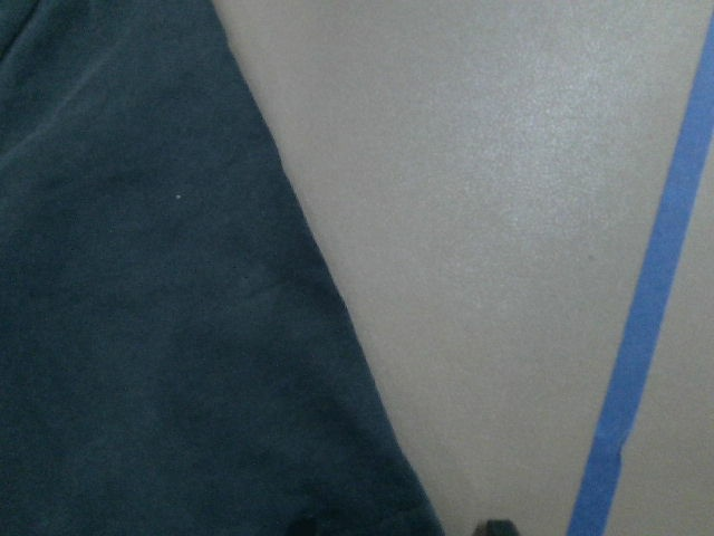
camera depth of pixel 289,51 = 175 millimetres
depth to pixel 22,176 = 167 millimetres
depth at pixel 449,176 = 166 millimetres
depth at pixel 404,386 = 157 millimetres
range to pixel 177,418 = 156 millimetres
